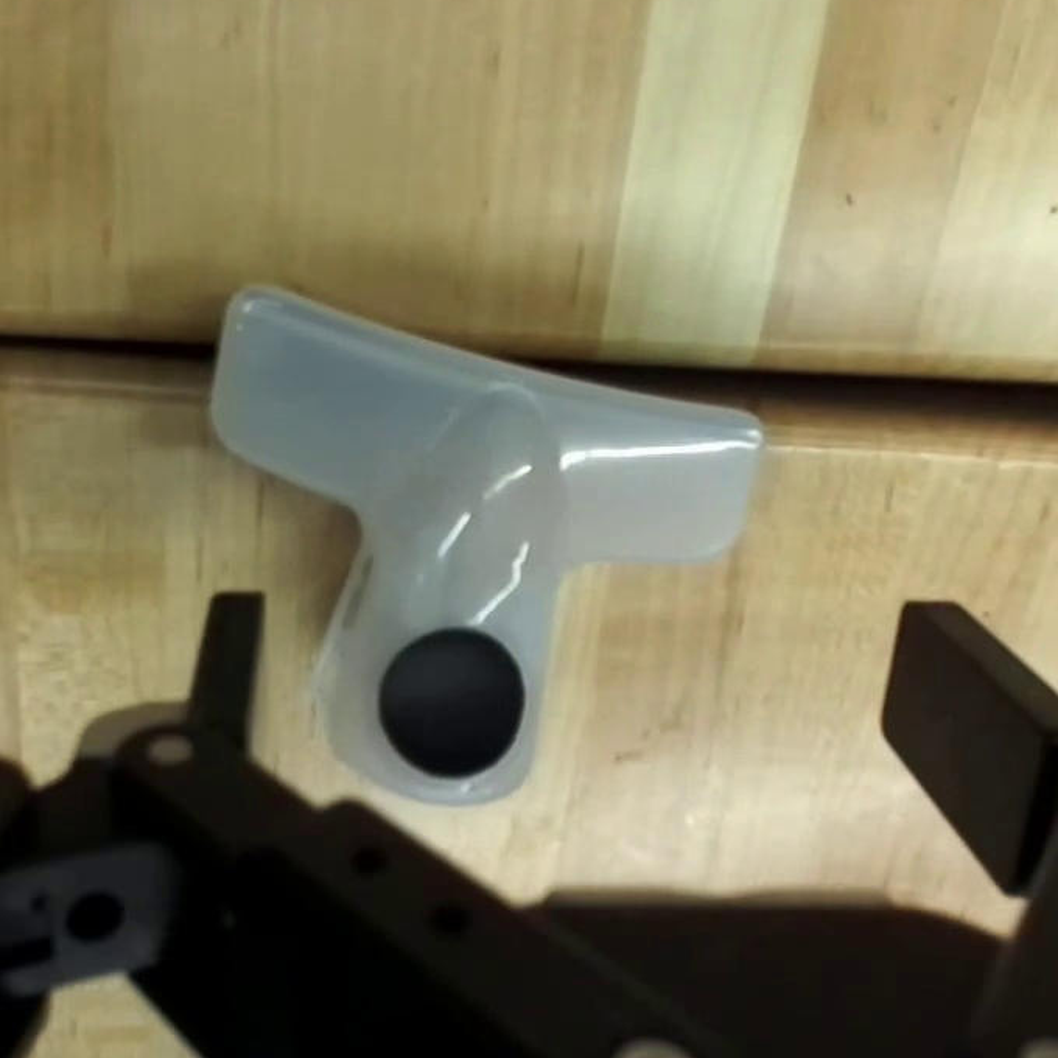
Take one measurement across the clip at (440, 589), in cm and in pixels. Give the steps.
Physical size ≈ 6.5 cm
Opposite edges: (389, 790), (500, 361)
Size in pixels = √((500 - 389)² + (790 - 361)²) = 443 px
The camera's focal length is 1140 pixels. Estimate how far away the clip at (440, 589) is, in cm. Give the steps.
Distance from the camera = focal length · physical size / size in pixels = 1140 · 6.5 / 443 = 16.7 cm
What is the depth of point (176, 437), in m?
0.191
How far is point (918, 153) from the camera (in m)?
0.173
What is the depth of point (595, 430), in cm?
16.9
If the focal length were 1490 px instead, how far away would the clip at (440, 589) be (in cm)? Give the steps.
Distance from the camera = focal length · physical size / size in pixels = 1490 · 6.5 / 443 = 21.9 cm
